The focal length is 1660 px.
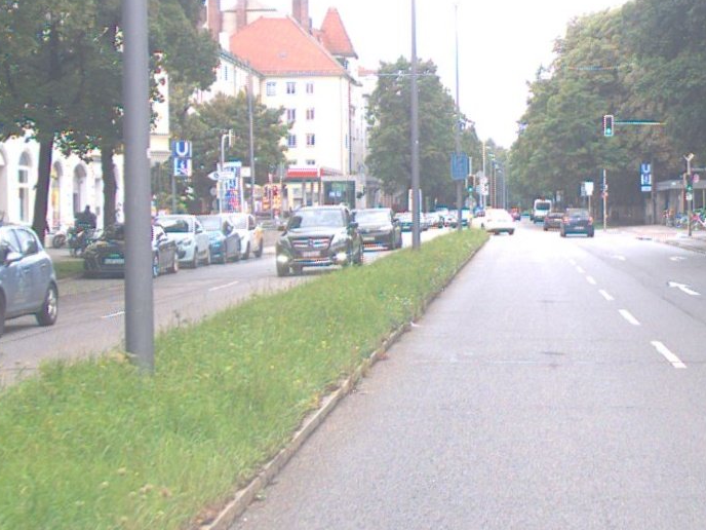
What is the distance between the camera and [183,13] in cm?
4410

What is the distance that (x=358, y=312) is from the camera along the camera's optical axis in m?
17.4

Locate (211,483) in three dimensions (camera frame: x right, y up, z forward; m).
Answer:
(-0.64, -0.96, 7.85)

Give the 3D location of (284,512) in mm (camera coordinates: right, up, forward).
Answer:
(-341, -1203, 8661)

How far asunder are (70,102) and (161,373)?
108 feet

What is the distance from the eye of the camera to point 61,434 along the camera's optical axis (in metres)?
8.56

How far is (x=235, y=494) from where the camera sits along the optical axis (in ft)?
27.2

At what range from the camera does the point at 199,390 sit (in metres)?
10.5

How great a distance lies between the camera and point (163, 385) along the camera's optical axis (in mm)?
10118

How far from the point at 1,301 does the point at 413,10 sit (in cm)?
1908

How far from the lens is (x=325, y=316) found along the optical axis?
16816 millimetres

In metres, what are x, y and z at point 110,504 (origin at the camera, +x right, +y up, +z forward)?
(-0.94, -0.89, 6.69)

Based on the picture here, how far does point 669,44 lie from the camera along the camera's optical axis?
5686 centimetres

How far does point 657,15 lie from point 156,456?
50.8 m

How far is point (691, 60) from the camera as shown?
180 ft
